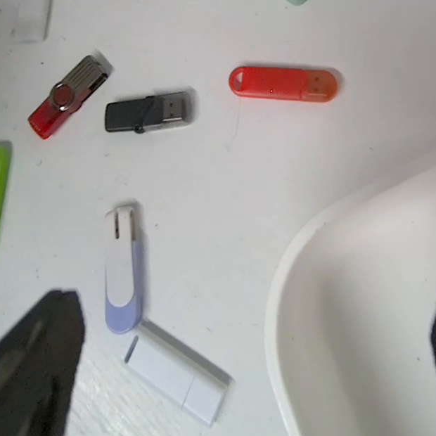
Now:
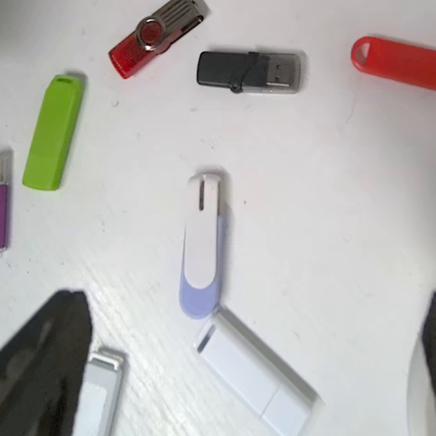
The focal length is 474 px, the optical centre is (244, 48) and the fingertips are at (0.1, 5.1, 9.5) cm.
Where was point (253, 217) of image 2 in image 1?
[164, 236]
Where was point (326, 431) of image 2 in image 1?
[240, 407]
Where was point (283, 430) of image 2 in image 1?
[202, 414]
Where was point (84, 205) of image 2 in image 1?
[18, 257]
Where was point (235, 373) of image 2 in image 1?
[159, 374]
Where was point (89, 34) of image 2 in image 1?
[11, 106]
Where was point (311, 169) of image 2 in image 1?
[207, 185]
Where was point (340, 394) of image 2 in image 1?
[248, 372]
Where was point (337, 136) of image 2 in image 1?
[226, 153]
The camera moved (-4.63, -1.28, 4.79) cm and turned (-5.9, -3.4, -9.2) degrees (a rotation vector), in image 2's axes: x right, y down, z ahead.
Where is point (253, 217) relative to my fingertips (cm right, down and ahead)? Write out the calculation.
Match in image 1: (164, 236)
Lens distortion: small
With the camera's turn undone = (164, 236) rotated by (5.9, 3.4, 9.2) degrees = (171, 168)
Parallax in x = 171 - 253 = -82 px
Pixels from centre = 171 - 244 = -73 px
Depth = (focal length × move right - pixels from centre × move ahead) / parallax = (474 × (-4.63) - (-73) × 4.79) / (-82) = (-2194.62 - (-349.67)) / (-82) = -1844.95 / (-82) = 22.5 cm
Right of the camera ≈ 0.4 cm
Down from the camera ≈ 7.5 cm
From the fingertips = (right, down, depth) - fingertips = (0.4, 7.5, 22.5) - (0.1, 5.1, 9.5) = (0.3, 2.4, 13.0) cm
Would the fingertips close on that exact spot? no
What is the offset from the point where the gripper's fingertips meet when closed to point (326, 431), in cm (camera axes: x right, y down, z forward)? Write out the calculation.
Match in image 1: (240, 407)
Lens distortion: small
With the camera's turn undone = (240, 407) rotated by (5.9, 3.4, 9.2) degrees = (218, 332)
Parallax in x = 218 - 326 = -108 px
Pixels from centre = 218 - 244 = -26 px
Depth = (focal length × move right - pixels from centre × move ahead) / parallax = (474 × (-4.63) - (-26) × 4.79) / (-108) = (-2194.62 - (-124.54)) / (-108) = -2070.08 / (-108) = 19.2 cm
Right of the camera ≈ 3.3 cm
Down from the camera ≈ 14.5 cm
From the fingertips = (right, down, depth) - fingertips = (3.3, 14.5, 19.2) - (0.1, 5.1, 9.5) = (3.2, 9.4, 9.7) cm
Would the fingertips close on that exact spot? no
